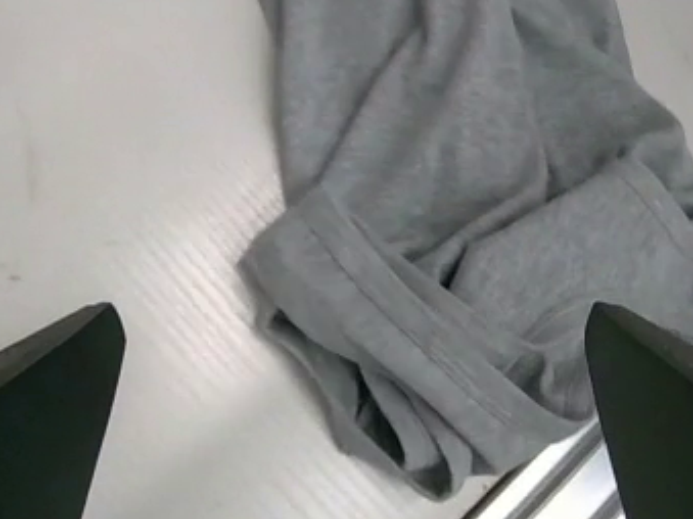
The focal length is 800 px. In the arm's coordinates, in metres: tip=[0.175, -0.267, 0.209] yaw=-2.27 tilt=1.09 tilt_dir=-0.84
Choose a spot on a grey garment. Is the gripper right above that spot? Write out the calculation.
Grey garment: pixel (489, 182)
Going straight down, the gripper lands at: (236, 351)
Gap right in the image ≈ 0.109 m
Gap up in the image ≈ 0.075 m
Image right, in the arm's axes = (cos(yaw), sin(yaw)) = (cos(-2.27), sin(-2.27)) = (-0.644, -0.765)
Image up, in the arm's axes = (-sin(yaw), cos(yaw)) = (0.765, -0.644)
Move = gap right × image right + gap up × image up = 0.109 × (-0.644, -0.765) + 0.075 × (0.765, -0.644) = (-0.013, -0.132) m
Target = tip + move = (0.175, -0.267) + (-0.013, -0.132) = (0.162, -0.399) m
Length of the move = √((-0.013)² + (-0.132)²) = 0.133 m
Lined up (within 0.02 m)? 0.133 ≥ 0.02, so no
